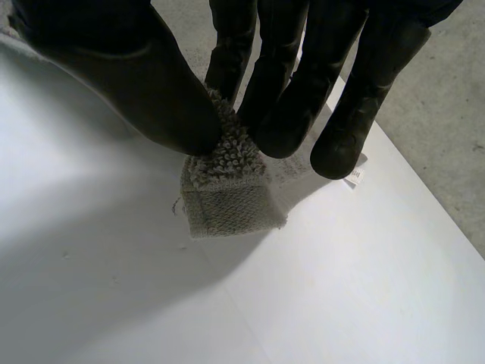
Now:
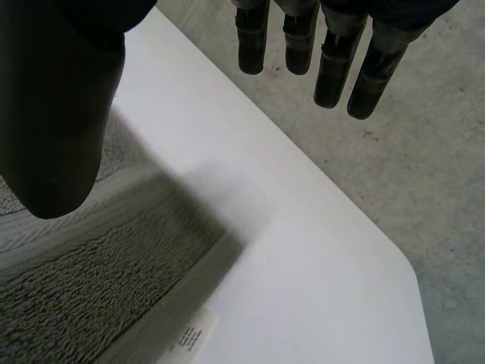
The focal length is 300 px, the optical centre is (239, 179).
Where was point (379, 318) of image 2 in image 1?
[468, 320]
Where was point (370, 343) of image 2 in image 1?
[459, 336]
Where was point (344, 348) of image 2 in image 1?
[437, 331]
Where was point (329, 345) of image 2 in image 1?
[425, 323]
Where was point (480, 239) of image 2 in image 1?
out of view
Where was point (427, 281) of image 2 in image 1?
out of view
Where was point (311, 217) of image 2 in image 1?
[411, 216]
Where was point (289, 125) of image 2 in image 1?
[392, 128]
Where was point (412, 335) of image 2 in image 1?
out of view
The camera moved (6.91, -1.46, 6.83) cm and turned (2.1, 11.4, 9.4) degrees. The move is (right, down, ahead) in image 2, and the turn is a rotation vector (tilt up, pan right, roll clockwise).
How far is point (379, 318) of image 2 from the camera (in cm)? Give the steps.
Same point in image 1: (468, 320)
Lens distortion: small
Without the rotation = (468, 320) rotated by (-2.1, -11.4, -9.4) degrees = (405, 284)
Shift in y = 284 - 318 = -34 px
Pixels from centre = 284 - 179 = 105 px
Depth = (focal length × move down - pixels from centre × move ahead) / shift = (300 × (-1.46) - 105 × 6.83) / (-34) = (-438 - 717.15) / (-34) = -1155.15 / (-34) = 34.0 cm
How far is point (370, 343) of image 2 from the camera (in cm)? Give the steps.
Same point in image 1: (459, 336)
Lens distortion: small
Without the rotation = (459, 336) rotated by (-2.1, -11.4, -9.4) degrees = (401, 301)
Shift in y = 301 - 343 = -42 px
Pixels from centre = 301 - 179 = 122 px
Depth = (focal length × move down - pixels from centre × move ahead) / shift = (300 × (-1.46) - 122 × 6.83) / (-42) = (-438 - 833.26) / (-42) = -1271.26 / (-42) = 30.3 cm
